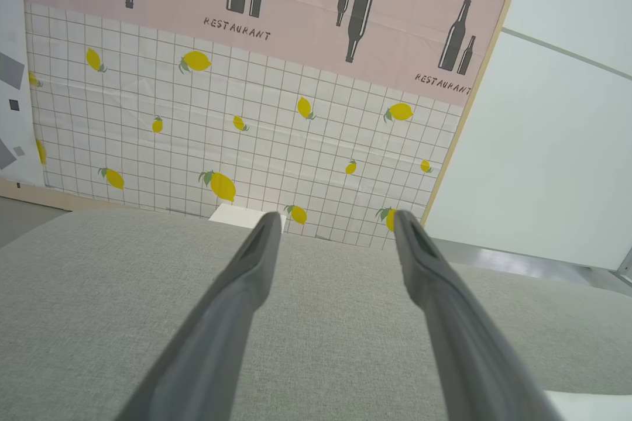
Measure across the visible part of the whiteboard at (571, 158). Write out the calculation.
Actual span ≈ 73.7 cm
Endpoints: (533, 255), (606, 72)
Span in pixels = √((606 - 533)² + (255 - 72)²) = 197 px
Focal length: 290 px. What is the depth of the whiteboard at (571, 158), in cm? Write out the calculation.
Depth = focal length · actual span / span in pixels = 290 · 73.7 / 197 = 108.5 cm
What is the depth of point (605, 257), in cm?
124.7
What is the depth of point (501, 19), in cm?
73.0
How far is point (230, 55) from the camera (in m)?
0.75
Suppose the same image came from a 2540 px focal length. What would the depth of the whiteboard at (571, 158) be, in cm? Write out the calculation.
Depth = focal length · actual span / span in pixels = 2540 · 73.7 / 197 = 950.2 cm
